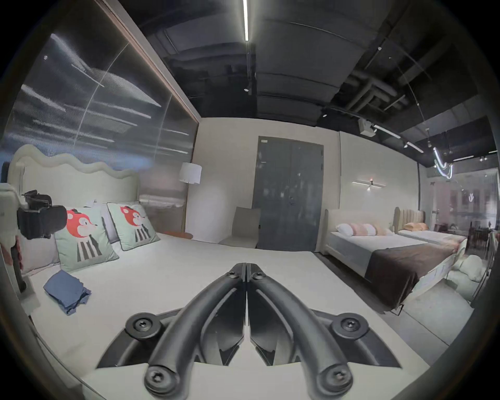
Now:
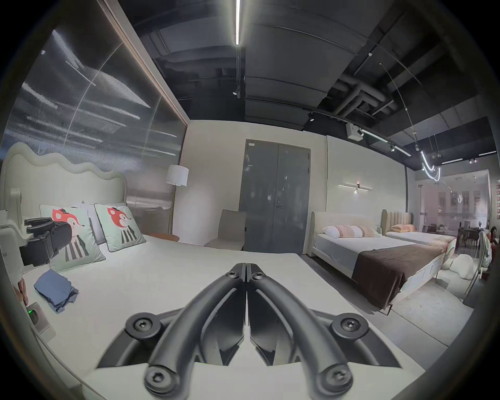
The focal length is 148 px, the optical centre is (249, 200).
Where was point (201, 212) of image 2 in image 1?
[215, 210]
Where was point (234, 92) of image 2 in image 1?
[246, 89]
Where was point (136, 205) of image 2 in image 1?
[149, 203]
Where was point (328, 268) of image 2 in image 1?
[341, 266]
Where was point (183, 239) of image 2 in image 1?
[196, 236]
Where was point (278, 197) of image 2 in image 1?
[291, 194]
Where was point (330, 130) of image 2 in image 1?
[343, 126]
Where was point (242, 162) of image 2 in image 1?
[255, 159]
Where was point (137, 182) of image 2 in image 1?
[150, 181]
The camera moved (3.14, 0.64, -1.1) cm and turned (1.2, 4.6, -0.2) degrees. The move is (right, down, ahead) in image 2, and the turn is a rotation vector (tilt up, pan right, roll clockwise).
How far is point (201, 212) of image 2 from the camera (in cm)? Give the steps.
Match in image 1: (215, 210)
Lens distortion: small
Without the rotation = (215, 210) rotated by (-1.2, -4.6, 0.2) degrees = (202, 213)
Disparity in x = 202 - 201 = 1 px, too small to triangulate
Estimated depth ~ 283.7 cm
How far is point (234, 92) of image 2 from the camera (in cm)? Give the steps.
Match in image 1: (246, 89)
Lens distortion: too large to triangulate
Estimated depth ~ 178.0 cm
